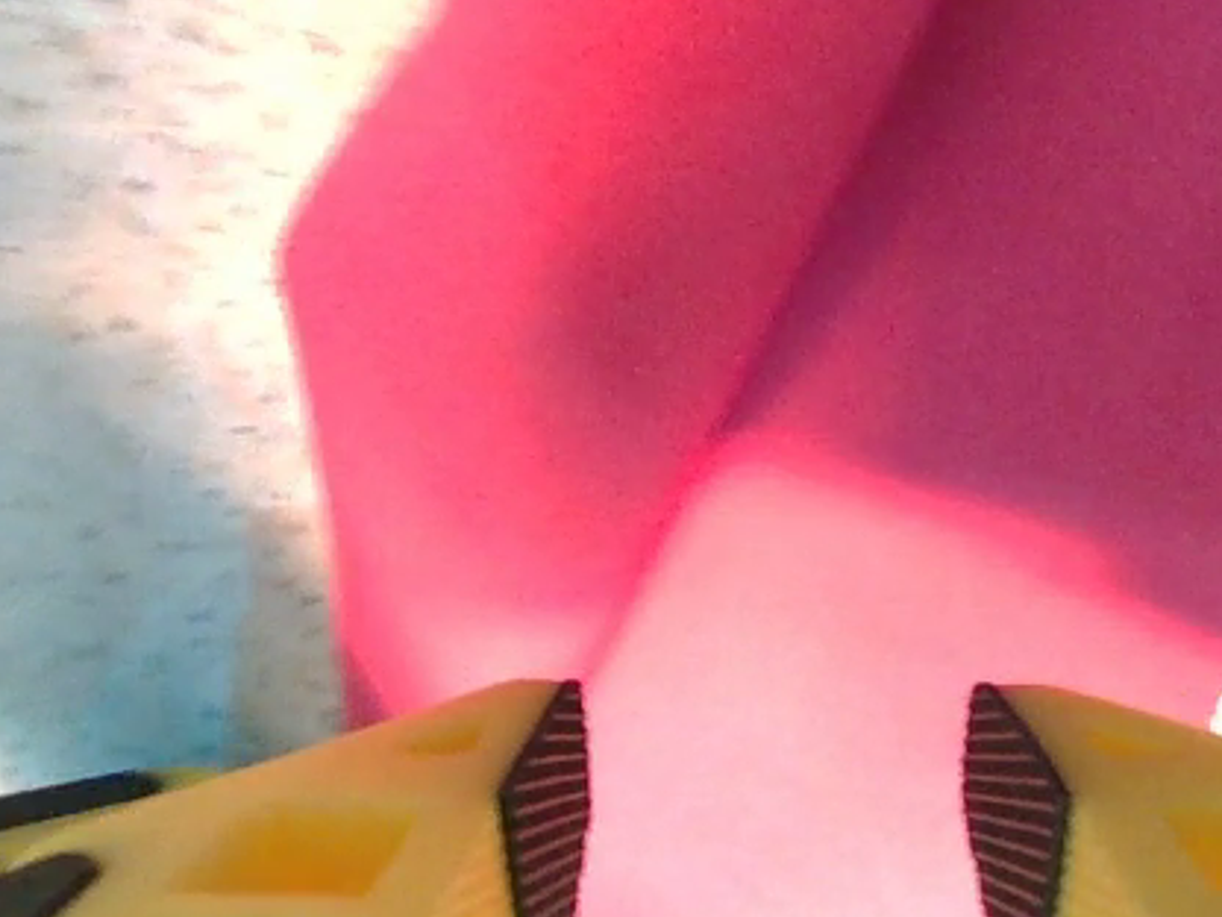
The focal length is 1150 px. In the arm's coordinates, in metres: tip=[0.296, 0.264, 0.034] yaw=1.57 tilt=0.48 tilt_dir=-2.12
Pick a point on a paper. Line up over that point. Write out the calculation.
Paper: at (1023, 436)
Where the gripper would land: (886, 597)
Offset right in the image ≈ 0.014 m
Offset up in the image ≈ 0.019 m
Image right, in the arm's axes = (cos(yaw), sin(yaw)) = (cos(1.57), sin(1.57)) = (0.001, 1.000)
Image up, in the arm's axes = (-sin(yaw), cos(yaw)) = (-1.000, 0.001)
Move = offset right × image right + offset up × image up = 0.014 × (0.001, 1.000) + 0.019 × (-1.000, 0.001) = (-0.019, 0.014) m
Goal = tip + move = (0.296, 0.264) + (-0.019, 0.014) = (0.277, 0.278) m
Distance to move = √((-0.019)² + 0.014²) = 0.024 m
Lined up before the move (within 0.02 m)? 0.024 ≥ 0.02, so no
